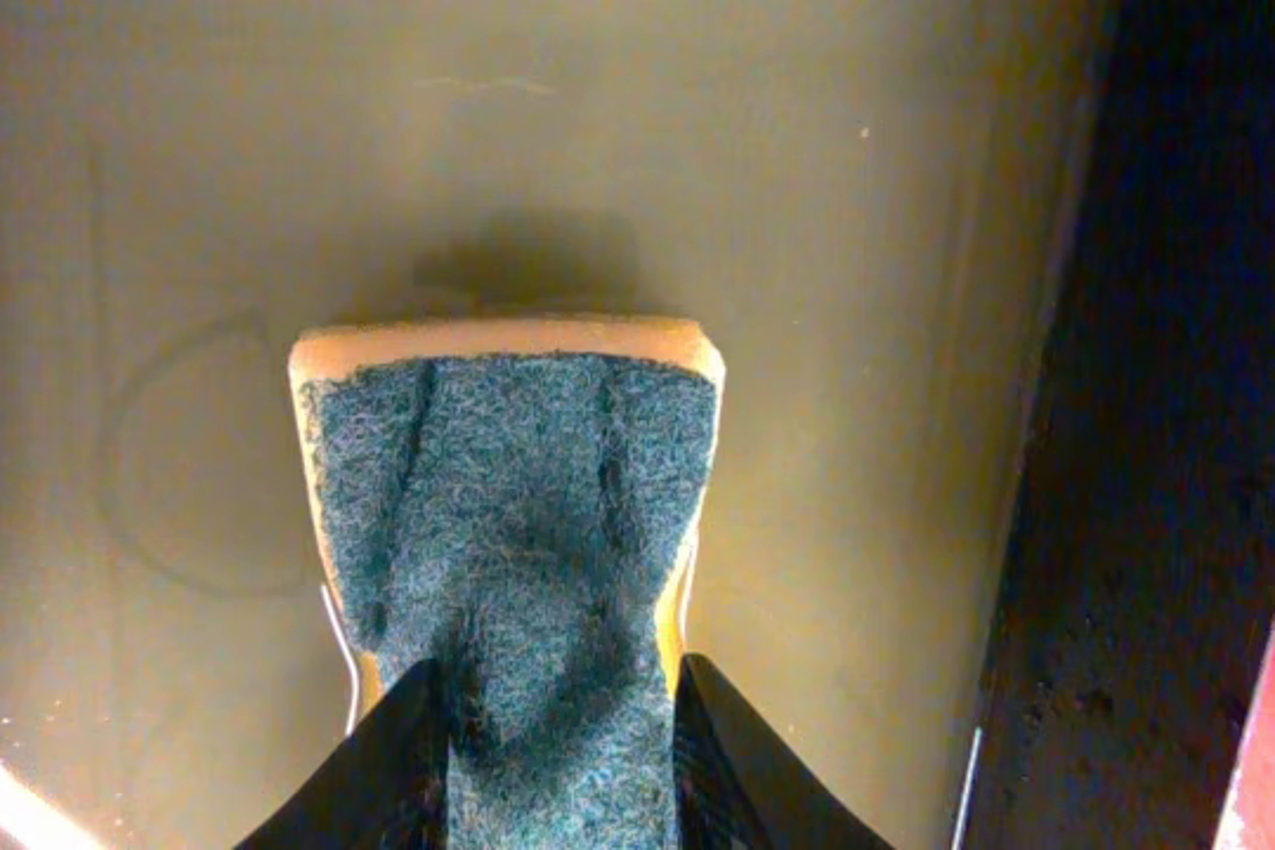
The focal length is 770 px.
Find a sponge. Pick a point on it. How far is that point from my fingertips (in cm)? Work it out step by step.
Where the fingertips would meet: pixel (559, 698), depth ~ 9.5 cm
Sponge: pixel (508, 437), depth ~ 9.0 cm
Ahead = object depth - fingertip depth = 9.0 - 9.5 = -0.5 cm
Right of the fingertips ~ -0.6 cm
Down from the fingertips ~ -3.2 cm
Total distance = sqrt(ahead**2 + right**2 + down**2) = sqrt((-0.5)**2 + (-0.6)**2 + (-3.2)**2) = 3.3 cm
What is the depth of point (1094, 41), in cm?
10.8
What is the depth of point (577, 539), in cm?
9.3
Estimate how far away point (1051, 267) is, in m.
0.11
